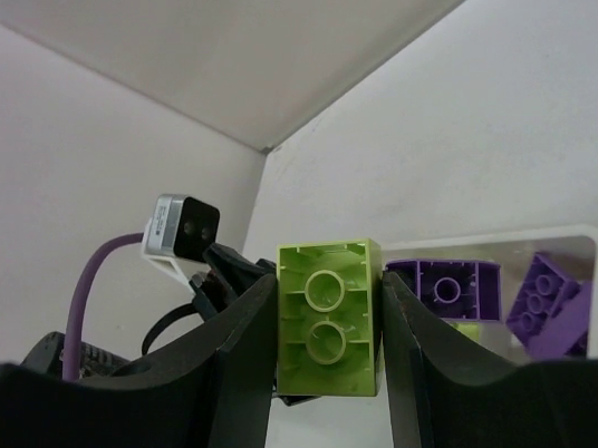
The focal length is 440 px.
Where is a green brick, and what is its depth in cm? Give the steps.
Location: (328, 281)
Edges: (330, 243), (330, 395)
Apparent size = 395 - 243 = 152 px
Actual size ≈ 4.5 cm
Distance = focal length · actual size / apparent size = 440 · 4.5 / 152 = 13.0 cm
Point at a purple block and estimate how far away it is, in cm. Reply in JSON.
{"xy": [460, 290], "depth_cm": 23.1}
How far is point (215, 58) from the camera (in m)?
0.759
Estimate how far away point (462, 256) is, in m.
0.342
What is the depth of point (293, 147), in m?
0.854
